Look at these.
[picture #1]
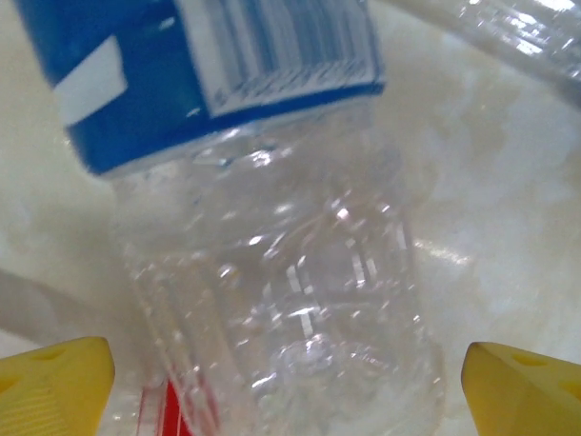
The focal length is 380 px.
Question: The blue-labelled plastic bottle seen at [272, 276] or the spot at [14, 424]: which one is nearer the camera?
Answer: The spot at [14, 424] is nearer the lens.

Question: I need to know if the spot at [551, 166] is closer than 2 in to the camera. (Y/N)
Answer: N.

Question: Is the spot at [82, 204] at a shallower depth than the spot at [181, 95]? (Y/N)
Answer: N.

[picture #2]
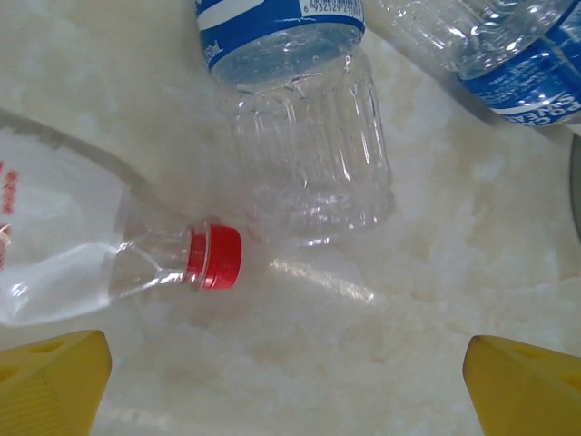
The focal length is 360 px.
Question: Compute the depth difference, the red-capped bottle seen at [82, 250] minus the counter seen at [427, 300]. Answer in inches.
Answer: I'd say -3.8 in.

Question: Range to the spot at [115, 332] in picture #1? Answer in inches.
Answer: Depth: 4.9 in.

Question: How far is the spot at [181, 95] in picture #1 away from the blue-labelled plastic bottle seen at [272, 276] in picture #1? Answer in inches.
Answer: It's about 3.1 in.

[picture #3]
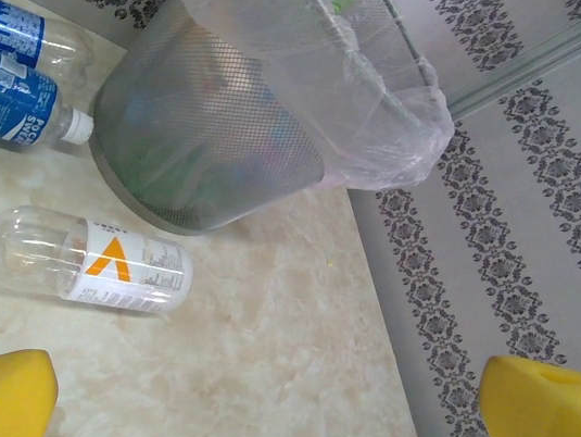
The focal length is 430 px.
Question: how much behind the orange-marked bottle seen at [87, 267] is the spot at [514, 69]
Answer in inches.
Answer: It's 16.4 in farther away.

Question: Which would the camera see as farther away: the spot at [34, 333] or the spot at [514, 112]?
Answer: The spot at [514, 112] is the farther one.

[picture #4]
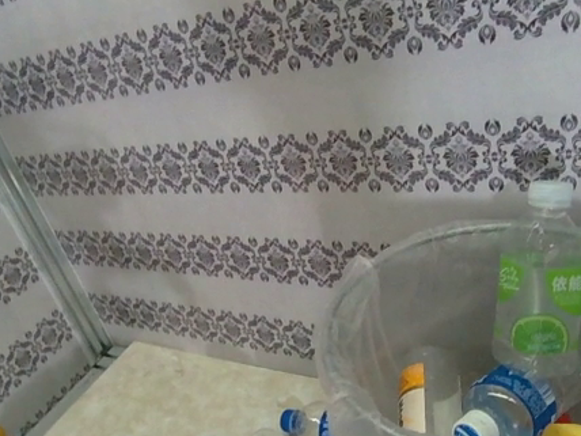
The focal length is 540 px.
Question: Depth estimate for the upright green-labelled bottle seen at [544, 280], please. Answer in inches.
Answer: I'd estimate 16.7 in.

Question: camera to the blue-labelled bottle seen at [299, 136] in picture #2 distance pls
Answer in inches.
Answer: Looks like 7.2 in.

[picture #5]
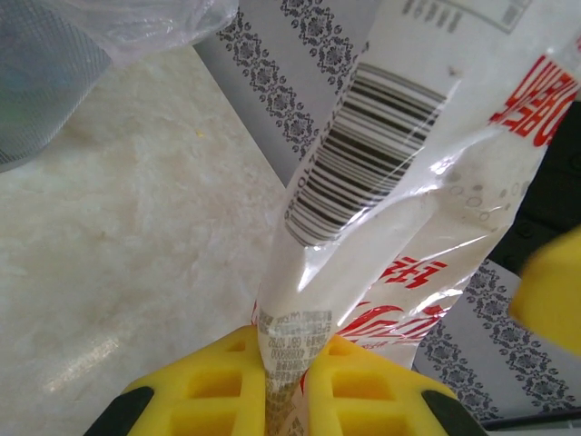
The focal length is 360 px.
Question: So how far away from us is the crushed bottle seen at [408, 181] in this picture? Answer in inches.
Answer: 2.5 in from the camera.

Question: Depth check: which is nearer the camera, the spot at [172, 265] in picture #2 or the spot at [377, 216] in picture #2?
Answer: The closer one is the spot at [172, 265] in picture #2.

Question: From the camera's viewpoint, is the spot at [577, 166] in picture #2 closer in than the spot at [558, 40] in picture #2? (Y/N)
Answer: N.

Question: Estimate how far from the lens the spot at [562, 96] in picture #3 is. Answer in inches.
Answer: Around 27.5 in.

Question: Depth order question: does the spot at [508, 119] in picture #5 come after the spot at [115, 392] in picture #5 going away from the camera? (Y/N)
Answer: N.

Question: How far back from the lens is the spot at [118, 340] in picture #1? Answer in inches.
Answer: 4.9 in or so.

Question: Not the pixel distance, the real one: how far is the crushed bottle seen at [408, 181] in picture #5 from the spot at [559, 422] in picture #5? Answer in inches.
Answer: Just about 32.2 in.

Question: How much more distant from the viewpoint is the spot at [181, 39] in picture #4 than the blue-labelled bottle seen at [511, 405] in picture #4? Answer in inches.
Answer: by 5.9 in

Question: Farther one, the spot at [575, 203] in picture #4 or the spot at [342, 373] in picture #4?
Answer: The spot at [575, 203] in picture #4.

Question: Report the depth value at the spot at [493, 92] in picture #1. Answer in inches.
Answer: Maybe 4.7 in.

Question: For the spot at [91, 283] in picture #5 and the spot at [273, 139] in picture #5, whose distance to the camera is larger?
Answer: the spot at [273, 139] in picture #5

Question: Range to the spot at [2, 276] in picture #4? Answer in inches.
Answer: Looks like 33.1 in.

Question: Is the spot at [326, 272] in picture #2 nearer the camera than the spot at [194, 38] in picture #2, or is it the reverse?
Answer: The spot at [194, 38] in picture #2 sits closer.

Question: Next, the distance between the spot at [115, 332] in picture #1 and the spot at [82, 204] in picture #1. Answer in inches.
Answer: I'd say 1.7 in.

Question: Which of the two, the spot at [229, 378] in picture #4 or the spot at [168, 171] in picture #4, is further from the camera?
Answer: The spot at [229, 378] in picture #4 is more distant.

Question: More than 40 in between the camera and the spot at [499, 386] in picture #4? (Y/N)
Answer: N.

